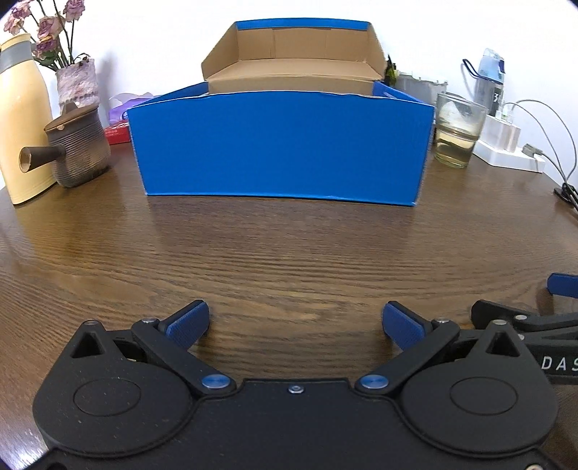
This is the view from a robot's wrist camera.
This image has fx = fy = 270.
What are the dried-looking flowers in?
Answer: The flowers are in a small vase at the back left of the table.
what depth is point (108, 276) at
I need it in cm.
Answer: 16.9 centimeters
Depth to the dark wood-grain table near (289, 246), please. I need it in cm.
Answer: 20.1 centimeters
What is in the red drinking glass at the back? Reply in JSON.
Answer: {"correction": "The glass is clear, not red", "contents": "a pale yellowish liquid"}
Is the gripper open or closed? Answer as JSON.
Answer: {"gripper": "open"}
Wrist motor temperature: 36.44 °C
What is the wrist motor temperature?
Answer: The wrist motor temperature is 36.44 °C.
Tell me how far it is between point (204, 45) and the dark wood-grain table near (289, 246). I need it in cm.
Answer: 56.9 centimeters
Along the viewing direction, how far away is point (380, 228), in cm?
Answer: 22.1 centimeters
